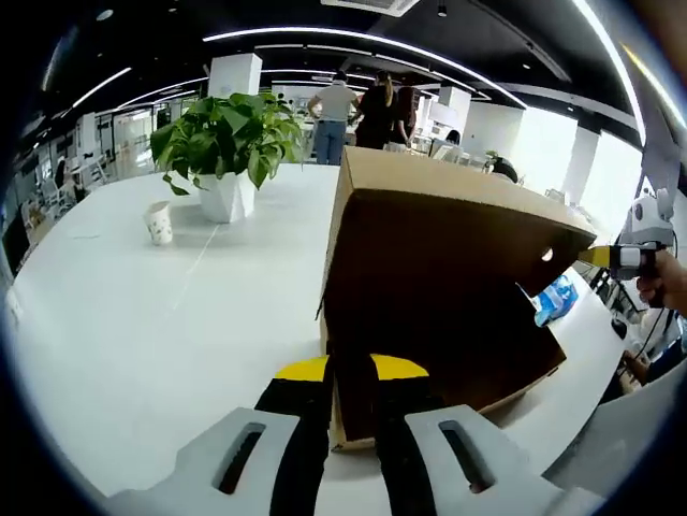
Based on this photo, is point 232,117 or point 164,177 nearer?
point 232,117

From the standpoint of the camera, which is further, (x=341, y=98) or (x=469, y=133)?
(x=469, y=133)

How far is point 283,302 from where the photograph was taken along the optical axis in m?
0.320

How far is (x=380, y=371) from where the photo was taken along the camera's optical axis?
0.088 m

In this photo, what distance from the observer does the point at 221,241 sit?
16.43 inches

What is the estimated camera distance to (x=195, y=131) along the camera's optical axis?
30.1 centimetres

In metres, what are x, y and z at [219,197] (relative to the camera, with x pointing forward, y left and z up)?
(0.426, 0.291, 0.129)

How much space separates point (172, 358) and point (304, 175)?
76.7cm

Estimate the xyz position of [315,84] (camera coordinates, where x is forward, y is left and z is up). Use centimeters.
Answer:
(503.8, 105.4, 488.2)

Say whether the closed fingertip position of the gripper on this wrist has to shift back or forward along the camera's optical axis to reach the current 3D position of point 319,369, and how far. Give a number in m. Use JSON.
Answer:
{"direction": "back", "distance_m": 0.031}

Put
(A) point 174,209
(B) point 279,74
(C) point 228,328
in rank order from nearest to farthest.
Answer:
(C) point 228,328
(A) point 174,209
(B) point 279,74

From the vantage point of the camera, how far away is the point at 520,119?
3706mm

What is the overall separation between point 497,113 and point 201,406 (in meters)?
7.127

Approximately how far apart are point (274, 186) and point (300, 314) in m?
0.531

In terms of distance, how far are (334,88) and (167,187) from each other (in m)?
2.298

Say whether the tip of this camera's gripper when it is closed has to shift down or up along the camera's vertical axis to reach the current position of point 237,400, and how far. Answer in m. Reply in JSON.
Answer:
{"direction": "down", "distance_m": 0.108}

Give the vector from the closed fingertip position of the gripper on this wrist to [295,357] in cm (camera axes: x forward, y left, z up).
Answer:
(12.8, 6.6, -7.3)

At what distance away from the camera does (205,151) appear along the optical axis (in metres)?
0.322

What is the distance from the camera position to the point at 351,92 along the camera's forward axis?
2.161 m

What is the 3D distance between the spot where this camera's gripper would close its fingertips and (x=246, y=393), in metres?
0.172

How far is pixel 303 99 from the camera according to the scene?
16.011 ft

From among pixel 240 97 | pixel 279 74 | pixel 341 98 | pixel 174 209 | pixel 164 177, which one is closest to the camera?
pixel 240 97

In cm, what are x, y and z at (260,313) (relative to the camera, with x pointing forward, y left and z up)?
(29.6, 13.0, -8.1)

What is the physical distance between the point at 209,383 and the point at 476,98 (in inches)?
302.60

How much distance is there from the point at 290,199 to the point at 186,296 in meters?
0.413

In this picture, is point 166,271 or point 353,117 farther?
point 353,117

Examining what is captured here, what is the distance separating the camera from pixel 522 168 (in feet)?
12.739
